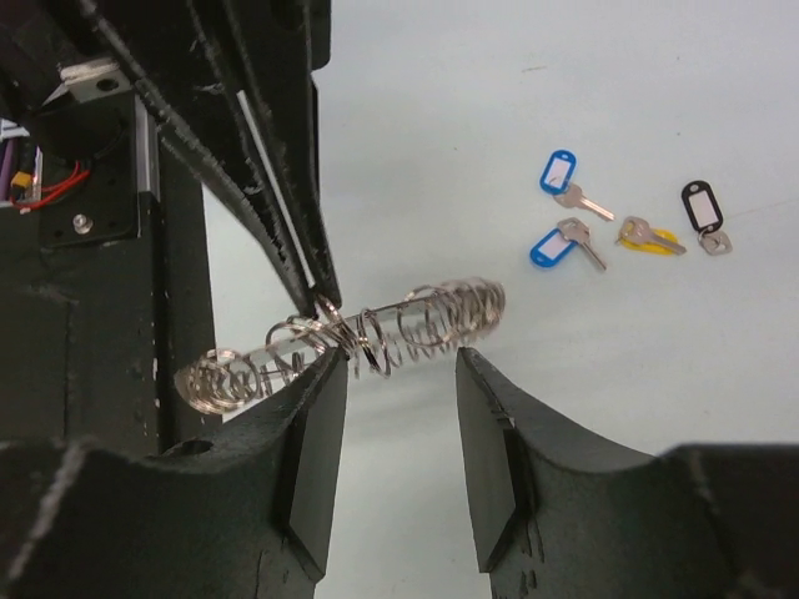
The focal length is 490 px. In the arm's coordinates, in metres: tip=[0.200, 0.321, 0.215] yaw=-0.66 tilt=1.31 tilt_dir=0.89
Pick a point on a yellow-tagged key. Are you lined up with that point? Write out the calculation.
Yellow-tagged key: pixel (651, 248)
Where the gripper would land if it went straight down: (390, 448)
Gap right in the picture ≈ 0.210 m
Gap up in the picture ≈ 0.154 m
Picture right, in the arm's axes = (cos(yaw), sin(yaw)) = (cos(-0.66), sin(-0.66)) = (0.790, -0.613)
Picture up, in the arm's axes = (-sin(yaw), cos(yaw)) = (0.613, 0.790)
Move = gap right × picture right + gap up × picture up = 0.210 × (0.790, -0.613) + 0.154 × (0.613, 0.790) = (0.260, -0.007) m
Target = tip + move = (0.200, 0.321) + (0.260, -0.007) = (0.460, 0.314) m
Distance to move = √(0.260² + (-0.007)²) = 0.260 m
Lined up (within 0.02 m)? 0.260 ≥ 0.02, so no
